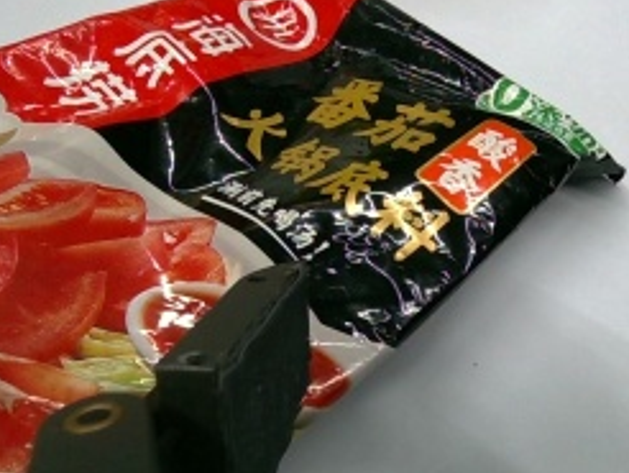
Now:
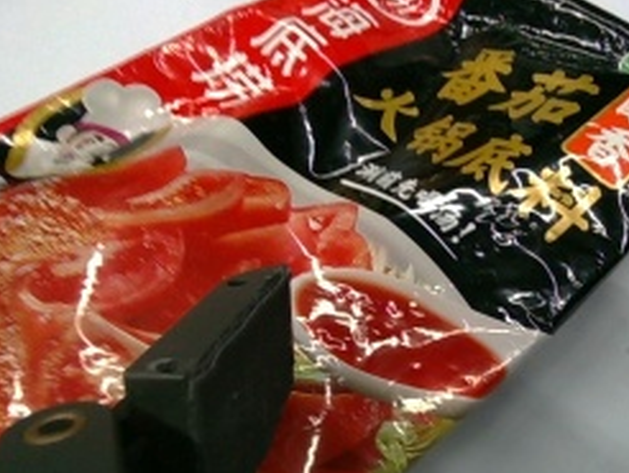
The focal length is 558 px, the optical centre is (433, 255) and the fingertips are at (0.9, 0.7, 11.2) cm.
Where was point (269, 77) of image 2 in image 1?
[132, 89]
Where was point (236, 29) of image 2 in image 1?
[98, 37]
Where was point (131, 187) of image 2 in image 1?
out of view
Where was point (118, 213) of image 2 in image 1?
out of view
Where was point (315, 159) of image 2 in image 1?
[175, 174]
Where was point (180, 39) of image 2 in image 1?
[33, 41]
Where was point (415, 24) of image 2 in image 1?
[290, 48]
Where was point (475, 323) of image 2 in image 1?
[321, 336]
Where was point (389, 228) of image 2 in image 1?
[245, 244]
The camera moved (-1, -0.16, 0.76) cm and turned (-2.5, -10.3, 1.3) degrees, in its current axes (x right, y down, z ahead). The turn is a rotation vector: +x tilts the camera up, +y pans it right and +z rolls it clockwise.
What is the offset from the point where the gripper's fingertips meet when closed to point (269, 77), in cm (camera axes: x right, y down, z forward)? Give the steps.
Same point in image 1: (132, 89)
Lens distortion: small, but there's too little parallax to triangulate reliably
Depth ≈ 15.9 cm
Right of the camera = (x - centre x) × depth / focal length = (269 - 433) × 15.9 / 558 = -4.7 cm
Down from the camera = (y - centre y) × depth / focal length = (77 - 255) × 15.9 / 558 = -5.1 cm
From the fingertips = (right, down, depth) - fingertips = (-4.7, -5.1, 15.9) - (0.9, 0.7, 11.2) = (-5.6, -5.8, 4.7) cm
Is that point where the fingertips would close? no
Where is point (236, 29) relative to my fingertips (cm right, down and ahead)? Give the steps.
Same point in image 1: (98, 37)
Lens distortion: small, but there's too little parallax to triangulate reliably
Depth ≈ 16.5 cm
Right of the camera = (x - centre x) × depth / focal length = (236 - 433) × 16.5 / 558 = -5.8 cm
Down from the camera = (y - centre y) × depth / focal length = (29 - 255) × 16.5 / 558 = -6.7 cm
From the fingertips = (right, down, depth) - fingertips = (-5.8, -6.7, 16.5) - (0.9, 0.7, 11.2) = (-6.7, -7.4, 5.3) cm
Is that point where the fingertips would close? no
